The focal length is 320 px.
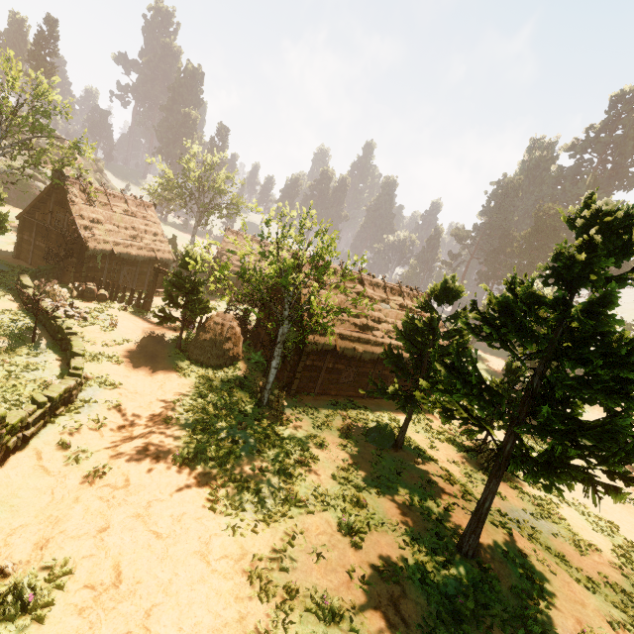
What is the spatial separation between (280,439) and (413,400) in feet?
20.7

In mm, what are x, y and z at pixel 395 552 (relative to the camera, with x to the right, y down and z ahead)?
(2467, 7370, 9930)

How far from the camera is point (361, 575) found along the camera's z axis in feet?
29.3

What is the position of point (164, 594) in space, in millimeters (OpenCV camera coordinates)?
(-3504, 6403, 7305)

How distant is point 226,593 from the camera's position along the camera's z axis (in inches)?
301

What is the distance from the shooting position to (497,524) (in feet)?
39.5

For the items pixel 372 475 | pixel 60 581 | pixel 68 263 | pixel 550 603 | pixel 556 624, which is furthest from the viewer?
pixel 68 263

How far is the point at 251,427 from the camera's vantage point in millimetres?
14562

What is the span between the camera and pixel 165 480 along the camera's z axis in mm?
10391

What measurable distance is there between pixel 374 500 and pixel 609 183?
9123 centimetres

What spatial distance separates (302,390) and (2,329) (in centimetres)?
1561

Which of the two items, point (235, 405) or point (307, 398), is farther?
point (307, 398)

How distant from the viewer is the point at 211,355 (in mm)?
19312

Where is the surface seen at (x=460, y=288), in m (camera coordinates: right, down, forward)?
(6.63, -1.31, 14.68)

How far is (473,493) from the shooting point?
44.9 ft

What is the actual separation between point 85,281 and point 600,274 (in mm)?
29539

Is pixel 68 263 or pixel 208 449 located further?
pixel 68 263

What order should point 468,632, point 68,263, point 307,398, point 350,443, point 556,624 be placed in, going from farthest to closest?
point 68,263 > point 307,398 > point 350,443 > point 556,624 > point 468,632

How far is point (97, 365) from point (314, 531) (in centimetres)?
1301

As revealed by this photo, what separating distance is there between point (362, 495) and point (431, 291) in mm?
9449

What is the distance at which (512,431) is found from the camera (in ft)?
31.3

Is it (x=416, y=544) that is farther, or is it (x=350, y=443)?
(x=350, y=443)

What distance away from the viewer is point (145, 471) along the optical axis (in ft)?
34.6
